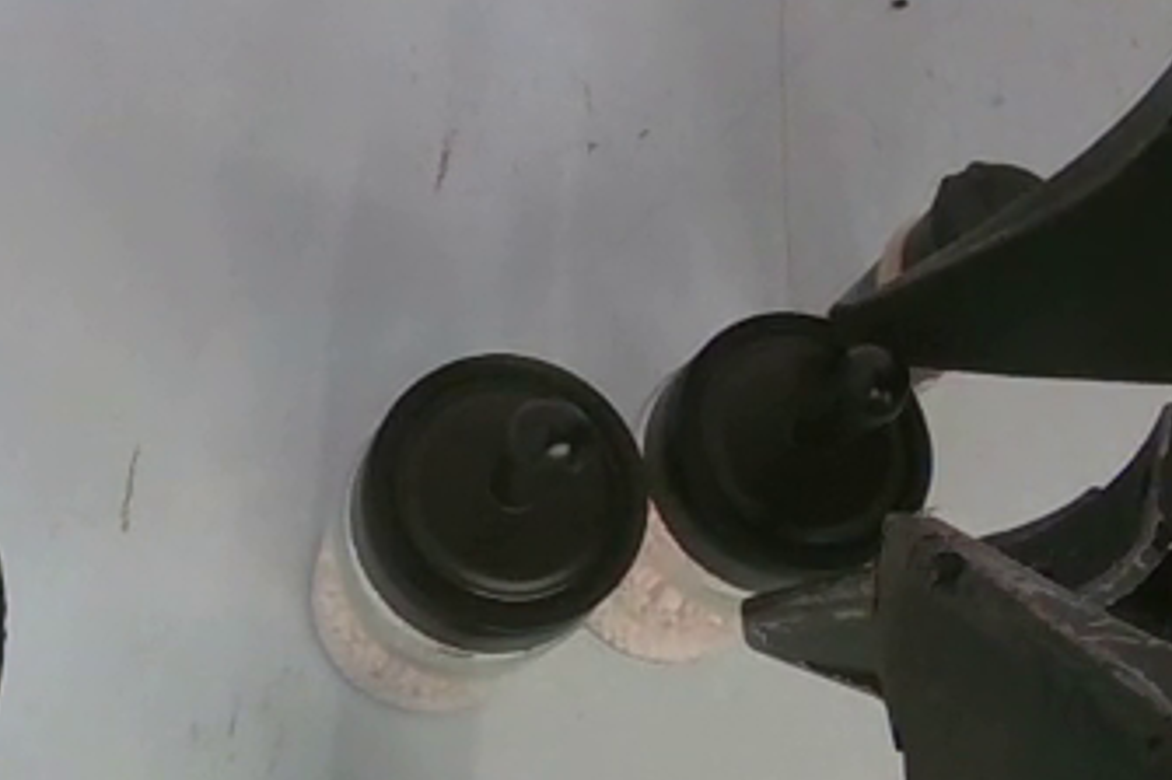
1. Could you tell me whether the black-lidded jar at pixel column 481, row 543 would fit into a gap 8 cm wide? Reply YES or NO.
YES
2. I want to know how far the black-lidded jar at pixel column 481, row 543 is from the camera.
31 cm
